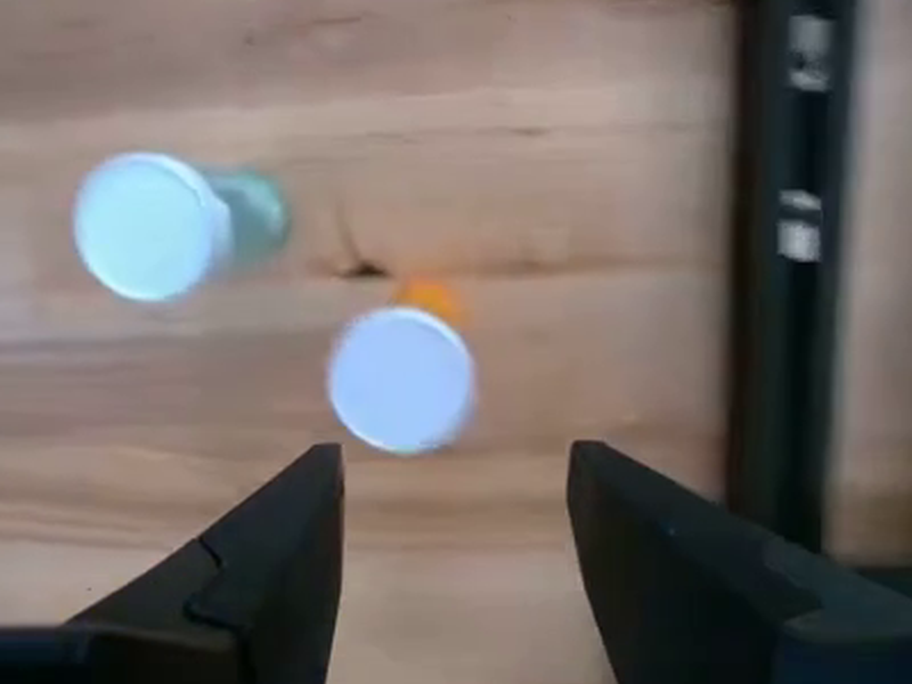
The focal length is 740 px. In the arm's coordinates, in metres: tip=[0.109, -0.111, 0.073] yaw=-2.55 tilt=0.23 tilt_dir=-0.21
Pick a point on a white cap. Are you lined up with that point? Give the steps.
White cap: pixel (400, 370)
Going straight down, the gripper lands at: (492, 350)
Offset right in the image ≈ -0.014 m
Offset up in the image ≈ 0.010 m (as if seen from straight overhead; perspective puts the point's pixel below the landing spot)
Image right, in the arm's axes = (cos(yaw), sin(yaw)) = (cos(-2.55), sin(-2.55)) = (-0.830, -0.558)
Image up, in the arm's axes = (-sin(yaw), cos(yaw)) = (0.558, -0.830)
Move = offset right × image right + offset up × image up = -0.014 × (-0.830, -0.558) + 0.010 × (0.558, -0.830) = (0.017, 0.000) m
New position = tip + move = (0.109, -0.111) + (0.017, 0.000) = (0.126, -0.111) m
Length of the move = √(0.017² + 0.000²) = 0.017 m
Lined up (within 0.02 m)? 0.017 < 0.02, so yes
